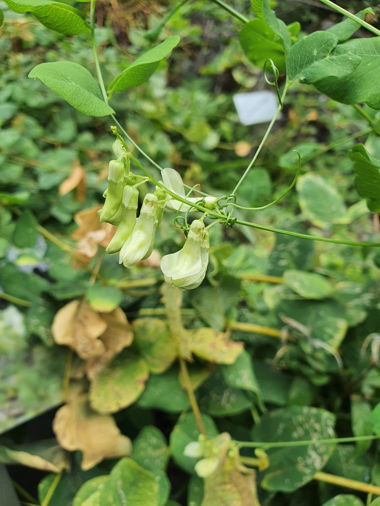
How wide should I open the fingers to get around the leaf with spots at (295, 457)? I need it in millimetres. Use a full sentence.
Edge to edge, the leaf with spots at (295, 457) spans 49 millimeters.

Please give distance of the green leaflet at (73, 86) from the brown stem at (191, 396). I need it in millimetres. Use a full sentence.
Measured point to point, the green leaflet at (73, 86) and the brown stem at (191, 396) are 188 millimeters apart.

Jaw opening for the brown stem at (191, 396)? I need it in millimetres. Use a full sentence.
A grasp on the brown stem at (191, 396) requires a jaw opening of about 3 millimeters.

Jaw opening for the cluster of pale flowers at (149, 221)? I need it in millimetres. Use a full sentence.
A gripper closing on the cluster of pale flowers at (149, 221) needs an opening of about 48 millimeters.

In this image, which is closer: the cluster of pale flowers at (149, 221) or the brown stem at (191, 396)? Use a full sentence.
Between the cluster of pale flowers at (149, 221) and the brown stem at (191, 396), the lens is nearest to the cluster of pale flowers.

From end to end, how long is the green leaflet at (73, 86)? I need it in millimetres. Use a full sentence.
Judging from the image, the green leaflet at (73, 86) is about 33 millimeters long.

